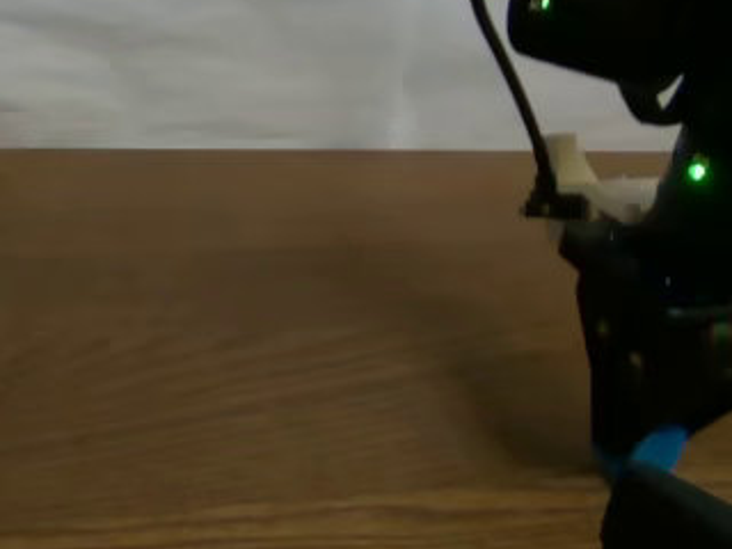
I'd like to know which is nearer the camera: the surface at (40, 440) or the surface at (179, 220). The surface at (40, 440).
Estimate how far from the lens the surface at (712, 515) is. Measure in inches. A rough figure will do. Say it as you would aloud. Three inches.
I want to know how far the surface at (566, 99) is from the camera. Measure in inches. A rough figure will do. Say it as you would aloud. Twenty-nine inches.
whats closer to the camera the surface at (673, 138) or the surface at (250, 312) The surface at (250, 312).
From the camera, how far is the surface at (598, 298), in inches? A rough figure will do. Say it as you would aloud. Thirteen inches.
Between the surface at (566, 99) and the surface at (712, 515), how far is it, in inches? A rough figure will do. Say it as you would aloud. Twenty-seven inches.
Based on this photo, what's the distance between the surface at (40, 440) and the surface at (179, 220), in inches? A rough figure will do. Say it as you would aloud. Nine inches.
